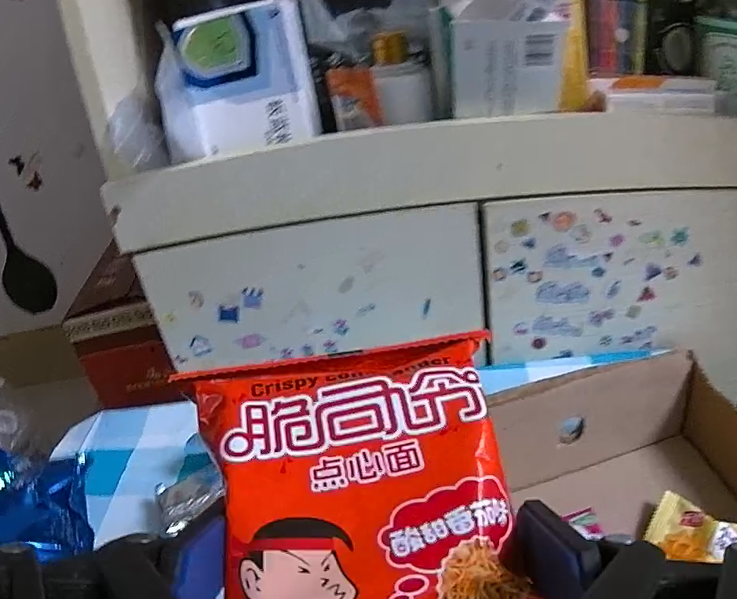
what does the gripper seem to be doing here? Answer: it seems to be holding a red snack packet above a table, next to an open cardboard box.
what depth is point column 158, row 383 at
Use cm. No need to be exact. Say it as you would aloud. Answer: Seventy centimetres
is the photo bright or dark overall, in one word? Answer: bright
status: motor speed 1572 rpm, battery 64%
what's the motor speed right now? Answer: the motor speed is 1572 rpm.
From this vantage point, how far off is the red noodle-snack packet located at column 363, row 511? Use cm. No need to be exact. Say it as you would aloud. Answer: Twelve centimetres
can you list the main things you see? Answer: red snack packet, cardboard box, checkered tablecloth, cream cabinet with stickers, shelf of boxes, blue shiny wrapper, black gripper
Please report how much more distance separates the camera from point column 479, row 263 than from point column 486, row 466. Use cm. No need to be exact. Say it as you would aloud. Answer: Thirty centimetres
